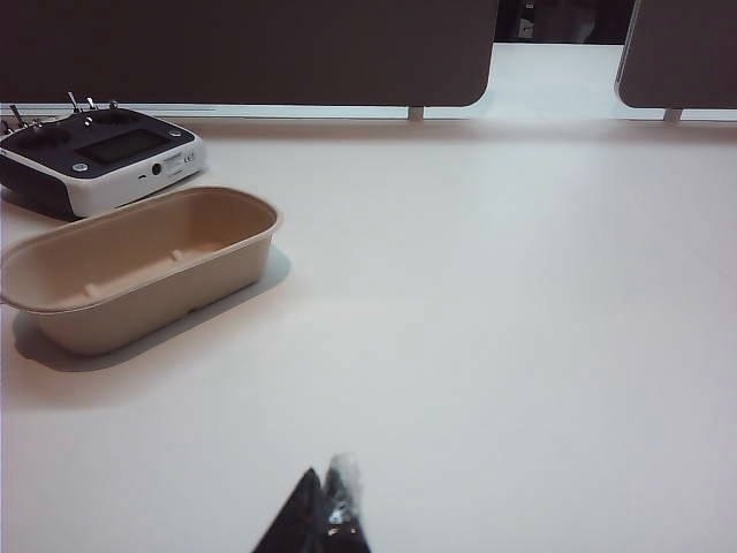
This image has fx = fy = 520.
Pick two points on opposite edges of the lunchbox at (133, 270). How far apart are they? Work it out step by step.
True size: about 17.2 cm
Opposite edges: (25, 311), (280, 216)
Size in pixels = sqrt((280 - 25)^2 + (311 - 216)^2) = 272 px
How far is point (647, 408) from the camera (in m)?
0.303
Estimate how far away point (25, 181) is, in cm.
48.0
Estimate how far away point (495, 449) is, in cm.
27.5
